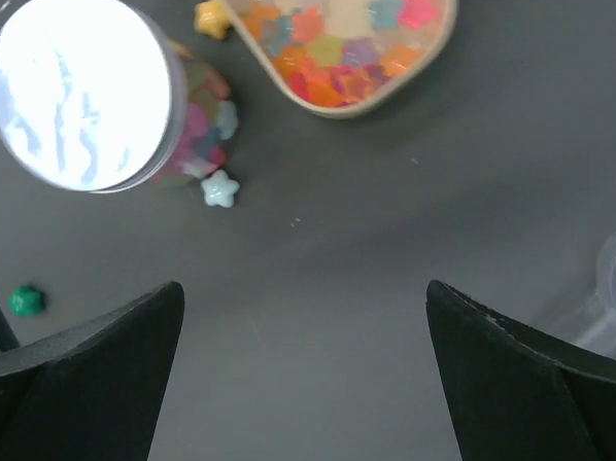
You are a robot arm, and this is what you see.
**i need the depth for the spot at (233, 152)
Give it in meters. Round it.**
about 0.27 m

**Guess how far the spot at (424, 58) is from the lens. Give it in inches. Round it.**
about 9 in

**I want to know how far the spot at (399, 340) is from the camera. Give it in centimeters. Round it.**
about 27 cm

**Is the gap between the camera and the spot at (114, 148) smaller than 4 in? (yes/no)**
no

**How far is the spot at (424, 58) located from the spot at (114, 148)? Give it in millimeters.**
about 162 mm

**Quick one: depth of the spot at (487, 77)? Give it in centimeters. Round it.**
about 24 cm

